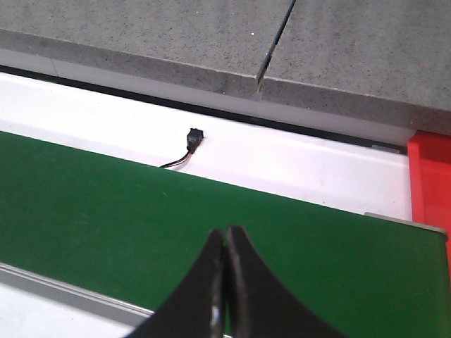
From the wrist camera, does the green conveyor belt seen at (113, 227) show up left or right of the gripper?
To center on the green conveyor belt seen at (113, 227), the arm must translate left.
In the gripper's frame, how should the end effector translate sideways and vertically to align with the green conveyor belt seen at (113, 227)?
To center the green conveyor belt seen at (113, 227) on the tool axis, the gripper moves 11.4 cm to the left and 11.4 cm down.
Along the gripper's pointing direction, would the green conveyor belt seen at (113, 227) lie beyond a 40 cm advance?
no
